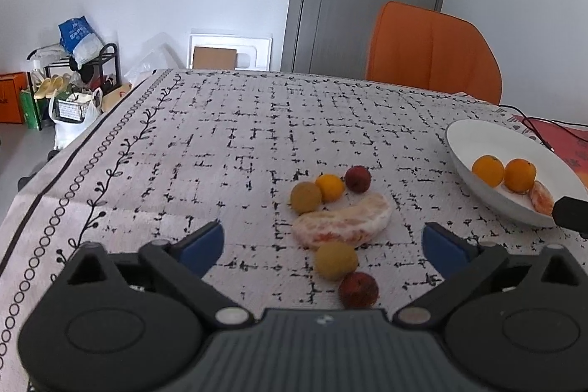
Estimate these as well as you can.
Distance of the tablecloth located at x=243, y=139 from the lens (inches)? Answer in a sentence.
The camera is separated from the tablecloth located at x=243, y=139 by 12.5 in.
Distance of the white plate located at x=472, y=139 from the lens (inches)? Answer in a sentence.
The camera is separated from the white plate located at x=472, y=139 by 14.6 in.
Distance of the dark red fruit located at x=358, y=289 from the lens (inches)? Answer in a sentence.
The camera is separated from the dark red fruit located at x=358, y=289 by 6.8 in.
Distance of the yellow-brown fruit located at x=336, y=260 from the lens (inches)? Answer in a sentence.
The camera is separated from the yellow-brown fruit located at x=336, y=260 by 7.4 in.
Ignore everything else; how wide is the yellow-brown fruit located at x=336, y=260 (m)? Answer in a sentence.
In reality, the yellow-brown fruit located at x=336, y=260 is 0.028 m wide.
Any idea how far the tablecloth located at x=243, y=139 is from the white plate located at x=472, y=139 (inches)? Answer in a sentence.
The straight-line distance between the tablecloth located at x=243, y=139 and the white plate located at x=472, y=139 is 11.1 in.
